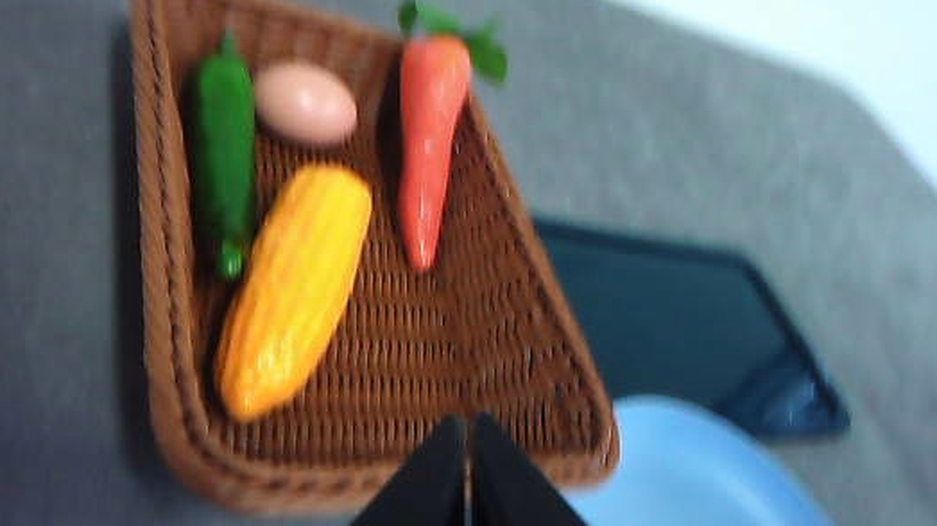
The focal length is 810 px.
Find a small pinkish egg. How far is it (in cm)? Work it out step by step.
Location: (307, 102)
Edge pixels: (257, 103), (355, 103)
Apparent size = 355 - 257 = 98 px
Actual size ≈ 5.3 cm
Depth = focal length * actual size / apparent size = 810 * 5.3 / 98 = 43.8 cm
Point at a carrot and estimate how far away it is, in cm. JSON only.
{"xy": [432, 140], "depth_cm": 44.9}
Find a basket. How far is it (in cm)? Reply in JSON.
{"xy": [421, 349], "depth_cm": 40.7}
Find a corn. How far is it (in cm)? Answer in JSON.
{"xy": [291, 287], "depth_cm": 33.0}
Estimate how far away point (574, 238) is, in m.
0.555
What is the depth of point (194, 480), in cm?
25.3
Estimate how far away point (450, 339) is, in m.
0.421
